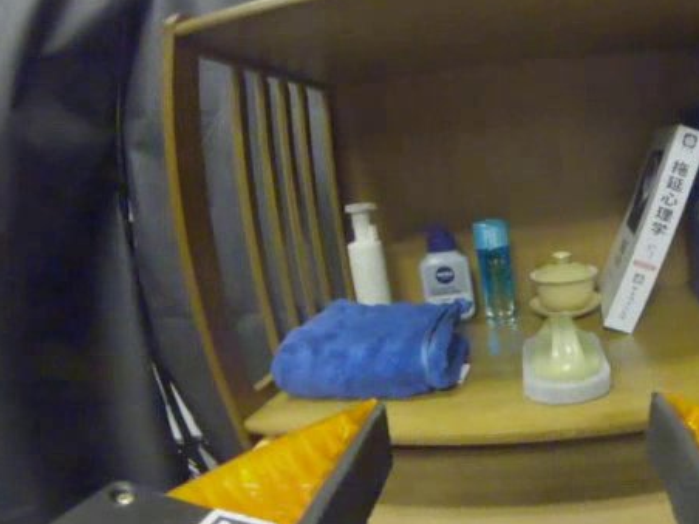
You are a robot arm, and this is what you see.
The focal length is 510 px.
How far does the pale ceramic stand at (566, 365) lie from the point of view of this shot? Give it in cm.
Answer: About 37.8 centimeters
In this picture, how far from the camera is the wooden cabinet at (526, 257)? Give it in cm.
Answer: About 66.8 centimeters
So how much further back is pixel (537, 204) than the rolled blue towel at (371, 350), then? Give it in cm.
Answer: About 20.0 centimeters
How far is the pale ceramic stand at (566, 365) from pixel (628, 11)? Give it in cm.
Answer: About 38.6 centimeters
Check whether pixel (172, 479) lies at a greater depth than pixel (401, 407).
Answer: Yes
Assess if pixel (297, 388) is at a larger distance from the camera than pixel (586, 132).
Answer: No
